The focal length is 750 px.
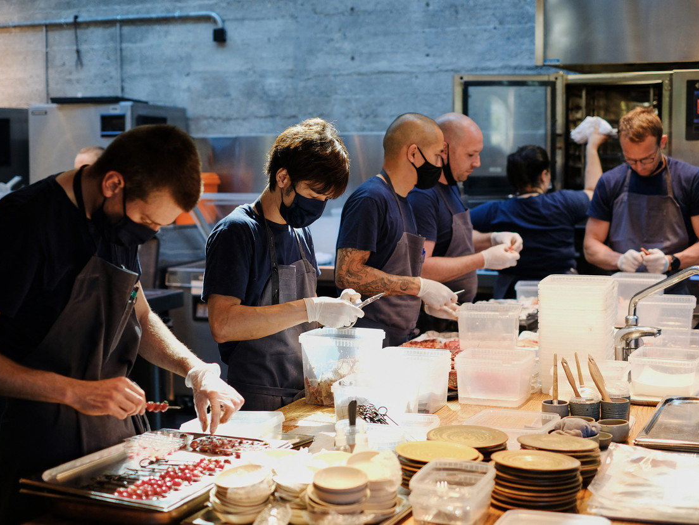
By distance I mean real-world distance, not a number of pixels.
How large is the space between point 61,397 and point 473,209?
13.3 feet

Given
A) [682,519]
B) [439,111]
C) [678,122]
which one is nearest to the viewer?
[682,519]

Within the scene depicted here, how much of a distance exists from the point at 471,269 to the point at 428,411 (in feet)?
5.19

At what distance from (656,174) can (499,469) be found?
11.1 feet

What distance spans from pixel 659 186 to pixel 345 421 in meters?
3.33

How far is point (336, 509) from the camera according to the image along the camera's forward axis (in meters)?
1.36

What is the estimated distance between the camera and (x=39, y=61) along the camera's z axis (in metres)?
7.21

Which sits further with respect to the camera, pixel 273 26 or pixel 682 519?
pixel 273 26

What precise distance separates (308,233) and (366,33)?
4062mm

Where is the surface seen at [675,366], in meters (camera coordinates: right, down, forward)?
(1.05, 0.34, 2.43)

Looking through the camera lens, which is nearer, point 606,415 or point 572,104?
point 606,415

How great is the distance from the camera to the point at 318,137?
237 cm

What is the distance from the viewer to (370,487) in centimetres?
145

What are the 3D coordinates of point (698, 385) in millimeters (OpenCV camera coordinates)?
(1137, 399, 2451)

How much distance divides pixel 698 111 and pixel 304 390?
3.64m

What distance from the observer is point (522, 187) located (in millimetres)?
5040

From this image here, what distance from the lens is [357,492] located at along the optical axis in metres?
1.39

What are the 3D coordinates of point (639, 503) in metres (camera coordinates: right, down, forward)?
(0.58, 0.48, 1.51)

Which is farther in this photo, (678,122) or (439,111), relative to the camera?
(439,111)

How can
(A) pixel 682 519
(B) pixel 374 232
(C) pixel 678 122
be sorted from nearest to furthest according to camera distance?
(A) pixel 682 519
(B) pixel 374 232
(C) pixel 678 122

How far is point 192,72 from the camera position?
22.2ft

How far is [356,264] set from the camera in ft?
10.1

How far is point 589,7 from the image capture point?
16.6ft
